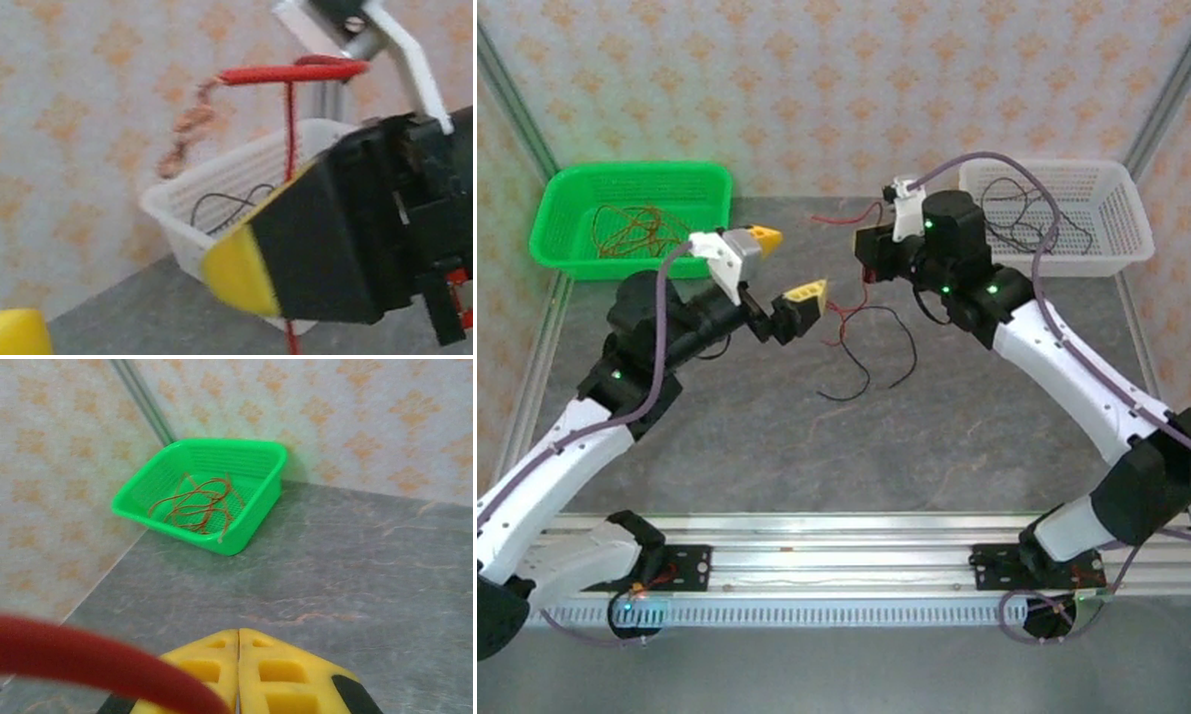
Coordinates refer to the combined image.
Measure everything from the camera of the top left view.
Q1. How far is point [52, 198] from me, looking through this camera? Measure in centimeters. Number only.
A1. 66.7

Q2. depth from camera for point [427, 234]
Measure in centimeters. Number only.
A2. 17.4

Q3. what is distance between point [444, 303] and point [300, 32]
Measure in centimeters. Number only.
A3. 10.2

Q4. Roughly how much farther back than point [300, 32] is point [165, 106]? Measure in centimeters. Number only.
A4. 52.3

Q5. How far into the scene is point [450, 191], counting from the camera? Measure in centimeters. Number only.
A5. 17.1

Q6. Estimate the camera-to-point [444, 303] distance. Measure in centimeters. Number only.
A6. 17.7

